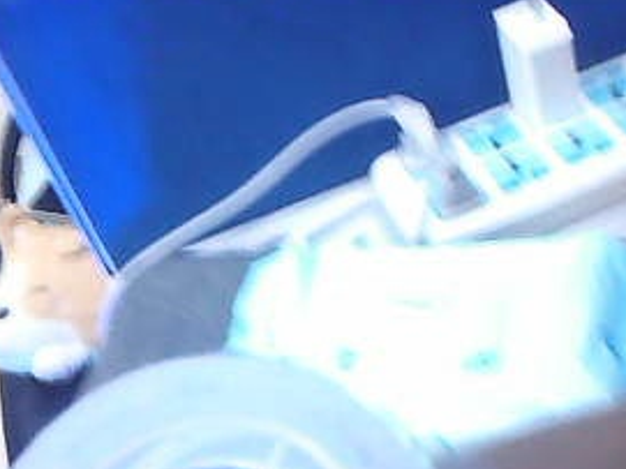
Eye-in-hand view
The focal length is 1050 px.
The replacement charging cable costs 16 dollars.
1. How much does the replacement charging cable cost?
16 dollars
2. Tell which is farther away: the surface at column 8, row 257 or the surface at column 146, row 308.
The surface at column 8, row 257
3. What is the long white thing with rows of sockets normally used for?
It is used to power several electrical devices from one wall outlet.
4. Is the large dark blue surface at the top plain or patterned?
Plain
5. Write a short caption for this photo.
A blurry close-up of a white power strip with things plugged in, beside a brightly lit white object.
